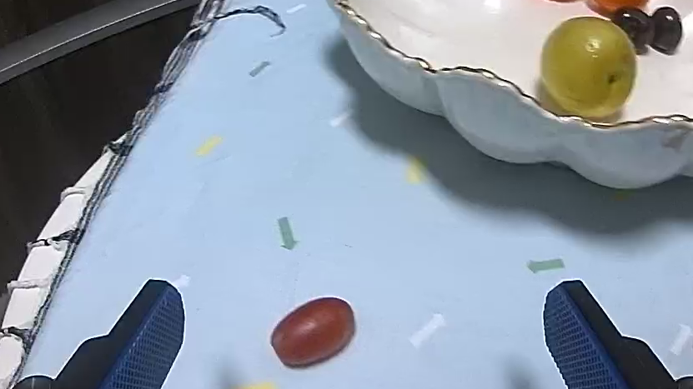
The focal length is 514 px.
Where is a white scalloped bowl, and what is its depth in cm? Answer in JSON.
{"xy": [427, 73], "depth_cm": 17.8}
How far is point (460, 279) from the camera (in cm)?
18.5
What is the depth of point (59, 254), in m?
0.196
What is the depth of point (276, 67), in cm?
28.3
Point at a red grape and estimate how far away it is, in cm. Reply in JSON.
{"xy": [313, 331], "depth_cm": 15.8}
